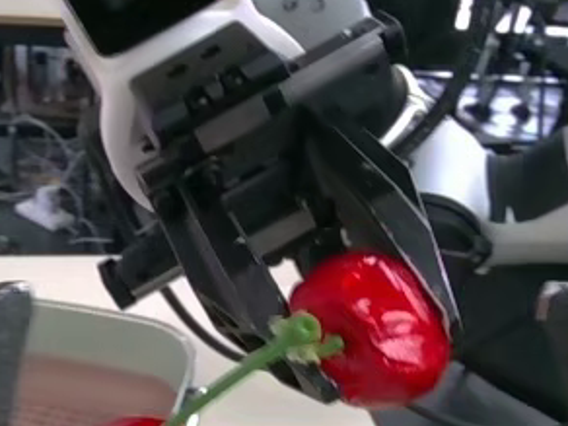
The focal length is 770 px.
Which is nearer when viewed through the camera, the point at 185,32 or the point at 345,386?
the point at 345,386

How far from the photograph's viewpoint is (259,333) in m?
0.15

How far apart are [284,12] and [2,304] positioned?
19.8 centimetres

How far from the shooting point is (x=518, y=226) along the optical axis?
354 mm

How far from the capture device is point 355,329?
0.14 m

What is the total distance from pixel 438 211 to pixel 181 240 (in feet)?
0.54

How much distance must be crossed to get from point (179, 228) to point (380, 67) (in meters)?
0.07

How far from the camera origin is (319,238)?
0.695 ft

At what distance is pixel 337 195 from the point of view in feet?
0.61

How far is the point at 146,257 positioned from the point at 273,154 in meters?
0.04

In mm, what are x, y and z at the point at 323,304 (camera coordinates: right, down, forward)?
(7, 17, 140)

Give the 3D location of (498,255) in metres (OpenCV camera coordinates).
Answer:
(0.097, 0.020, 0.357)

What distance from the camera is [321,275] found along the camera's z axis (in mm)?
146

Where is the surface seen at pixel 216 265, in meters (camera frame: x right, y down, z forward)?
(-0.015, 0.011, 0.163)

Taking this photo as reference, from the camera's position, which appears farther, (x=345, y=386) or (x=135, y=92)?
(x=135, y=92)

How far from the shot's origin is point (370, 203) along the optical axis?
16.2 cm

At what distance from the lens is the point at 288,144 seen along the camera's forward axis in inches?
7.98

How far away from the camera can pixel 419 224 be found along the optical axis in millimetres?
155

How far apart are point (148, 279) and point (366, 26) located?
0.09 metres

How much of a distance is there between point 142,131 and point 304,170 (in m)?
0.05
